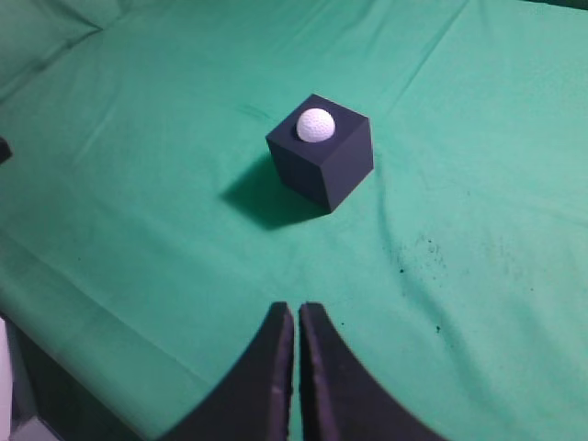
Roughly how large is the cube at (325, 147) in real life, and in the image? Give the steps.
Real size: about 12.1 cm
Edges: (287, 186), (359, 114)
Size in the image = sqrt((359 - 287)^2 + (186 - 114)^2) = 102 px
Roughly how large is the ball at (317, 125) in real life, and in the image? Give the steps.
Real size: about 4.0 cm
Edges: (296, 125), (334, 125)
Size in the image = 334 - 296 = 38 px
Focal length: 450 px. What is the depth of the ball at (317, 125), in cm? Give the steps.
Depth = focal length * real size / size in the image = 450 * 4.0 / 38 = 47.4 cm
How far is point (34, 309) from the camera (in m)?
0.513
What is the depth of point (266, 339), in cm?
9.3
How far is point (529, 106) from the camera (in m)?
0.548
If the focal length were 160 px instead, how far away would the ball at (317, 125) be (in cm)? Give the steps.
Depth = focal length * real size / size in the image = 160 * 4.0 / 38 = 16.8 cm
